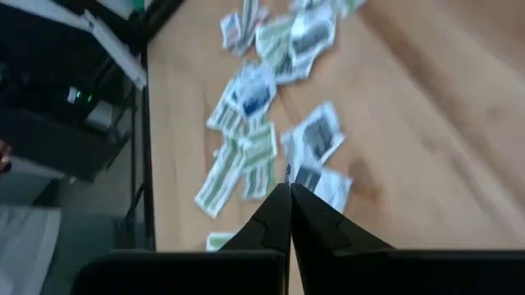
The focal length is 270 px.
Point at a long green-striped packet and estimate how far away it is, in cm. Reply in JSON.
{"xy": [212, 197], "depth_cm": 27.1}
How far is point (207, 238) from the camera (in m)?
0.265
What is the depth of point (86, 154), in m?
2.597
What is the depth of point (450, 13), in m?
0.186
